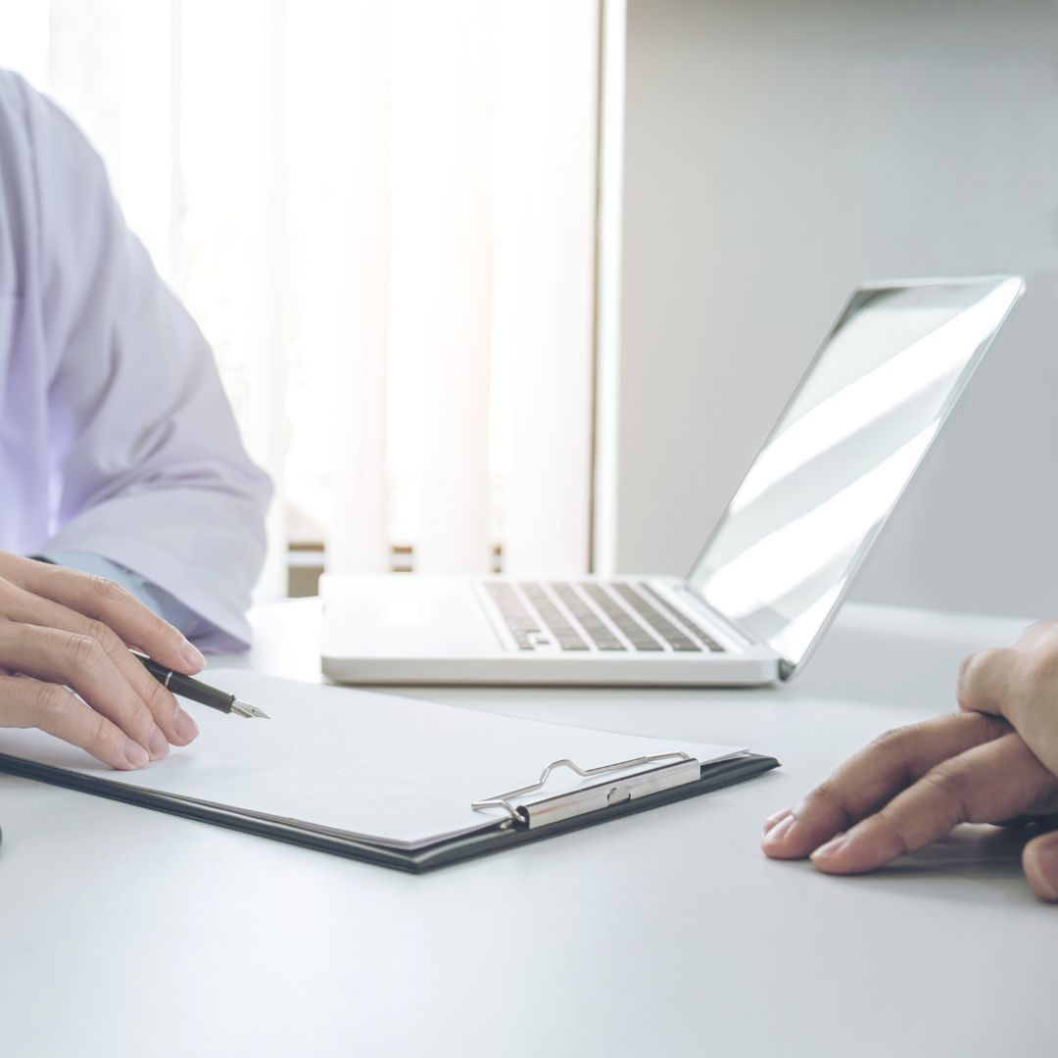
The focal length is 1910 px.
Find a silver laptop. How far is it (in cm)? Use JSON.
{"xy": [745, 552], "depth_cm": 106.6}
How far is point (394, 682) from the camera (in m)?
0.910
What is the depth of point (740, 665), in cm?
91.3
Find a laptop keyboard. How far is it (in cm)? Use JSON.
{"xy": [595, 617], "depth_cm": 100.8}
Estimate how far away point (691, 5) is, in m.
1.338
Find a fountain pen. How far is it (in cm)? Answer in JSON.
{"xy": [198, 690], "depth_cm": 76.8}
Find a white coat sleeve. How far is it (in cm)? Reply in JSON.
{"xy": [135, 405], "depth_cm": 109.7}
